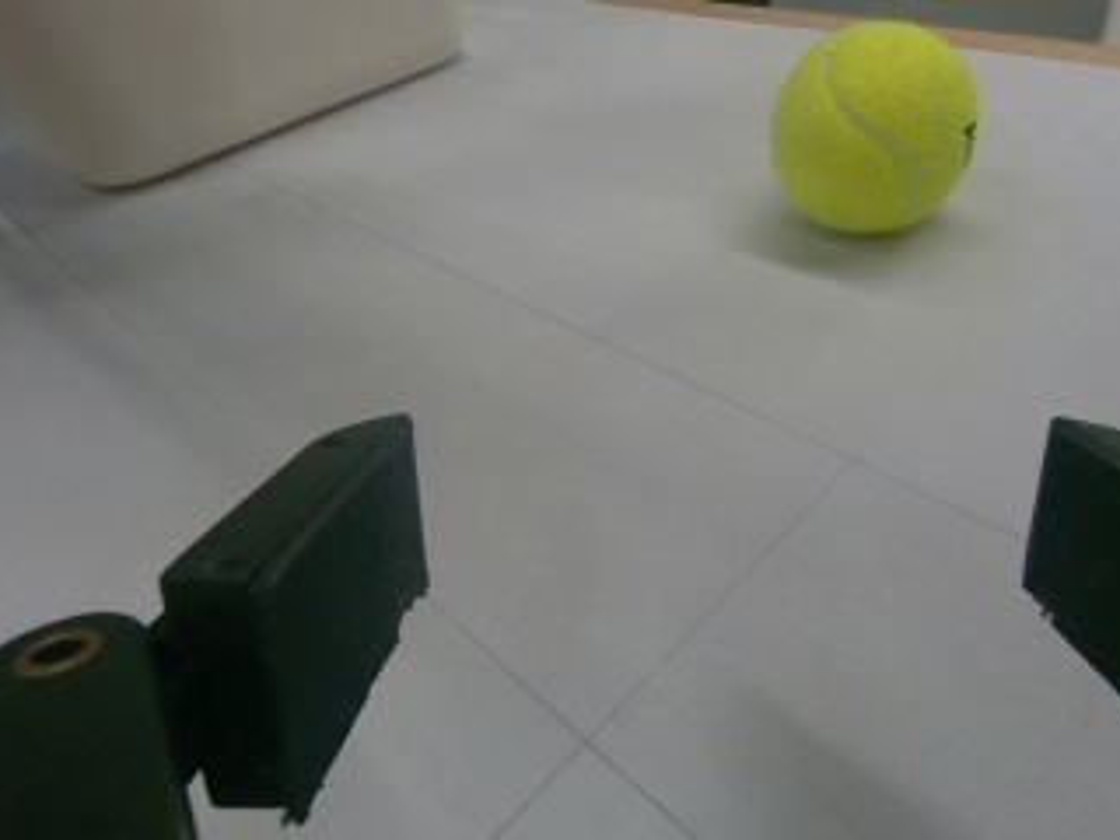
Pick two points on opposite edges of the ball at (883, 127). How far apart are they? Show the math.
Physical span ~ 6.4 cm
Opposite edges: (771, 127), (978, 127)
Span in pixels = 978 - 771 = 207 px
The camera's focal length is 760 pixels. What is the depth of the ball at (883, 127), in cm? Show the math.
Distance = focal length * physical span / span in pixels = 760 * 6.4 / 207 = 23.5 cm
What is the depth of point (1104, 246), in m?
0.251
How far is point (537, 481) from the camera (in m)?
0.195
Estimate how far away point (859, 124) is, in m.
0.227
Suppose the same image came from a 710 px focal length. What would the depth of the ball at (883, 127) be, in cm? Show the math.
Distance = focal length * physical span / span in pixels = 710 * 6.4 / 207 = 22.0 cm
